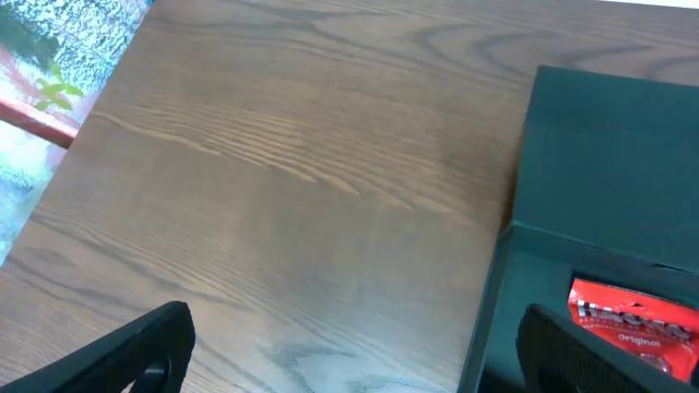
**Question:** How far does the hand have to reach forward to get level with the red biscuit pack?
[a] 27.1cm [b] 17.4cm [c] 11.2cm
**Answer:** [b]

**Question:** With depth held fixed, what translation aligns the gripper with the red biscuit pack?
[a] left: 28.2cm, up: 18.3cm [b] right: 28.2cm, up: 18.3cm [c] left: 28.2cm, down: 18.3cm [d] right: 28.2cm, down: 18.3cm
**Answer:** [d]

